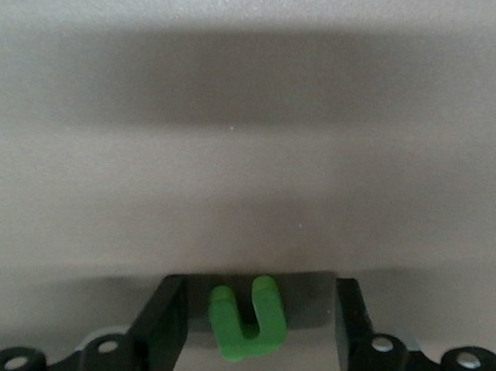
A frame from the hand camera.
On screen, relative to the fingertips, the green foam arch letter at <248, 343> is lower.
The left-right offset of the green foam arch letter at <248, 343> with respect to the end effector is 2 millimetres left.
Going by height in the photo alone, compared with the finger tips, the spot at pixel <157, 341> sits lower.
